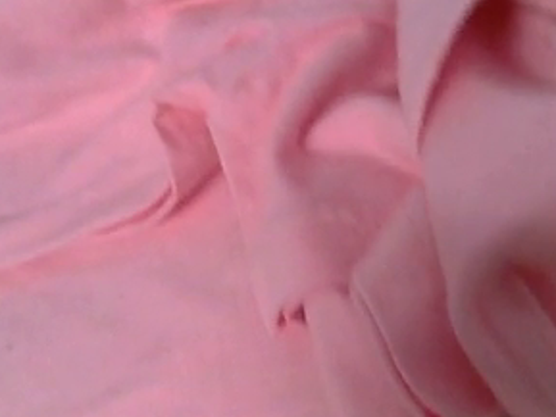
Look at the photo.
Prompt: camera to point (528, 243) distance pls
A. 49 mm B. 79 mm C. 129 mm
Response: C.

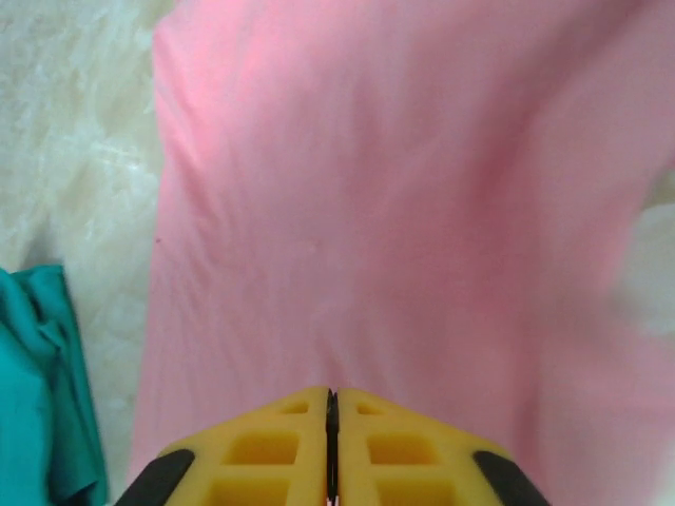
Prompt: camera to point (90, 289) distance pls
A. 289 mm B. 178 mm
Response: A.

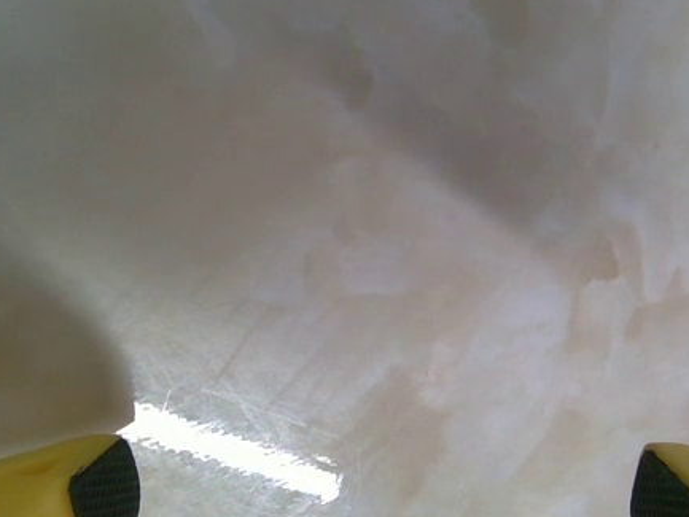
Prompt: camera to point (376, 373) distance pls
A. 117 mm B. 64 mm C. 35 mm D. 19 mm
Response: A.

